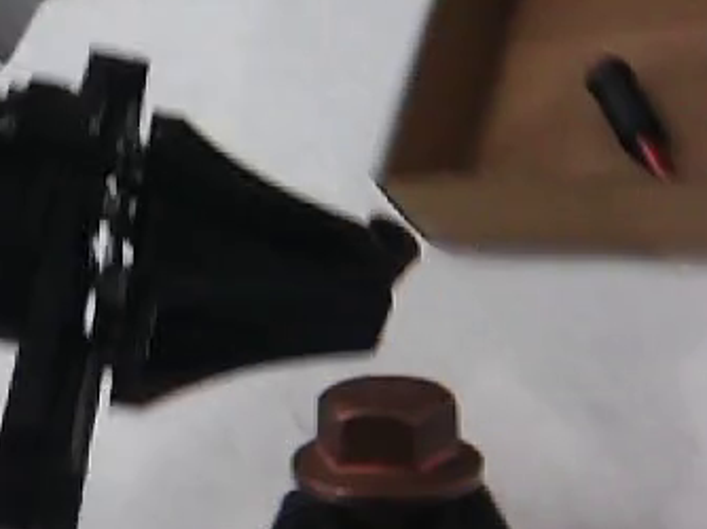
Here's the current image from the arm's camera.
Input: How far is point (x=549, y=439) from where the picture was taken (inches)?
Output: 14.6 inches
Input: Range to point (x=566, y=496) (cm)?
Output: 35.9 centimeters
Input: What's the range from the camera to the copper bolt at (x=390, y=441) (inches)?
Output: 4.0 inches
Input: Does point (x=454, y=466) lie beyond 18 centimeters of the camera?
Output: No
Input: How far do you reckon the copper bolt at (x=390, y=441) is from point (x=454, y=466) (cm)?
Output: 0.8 centimeters
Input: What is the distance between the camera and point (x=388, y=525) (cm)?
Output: 10.0 centimeters
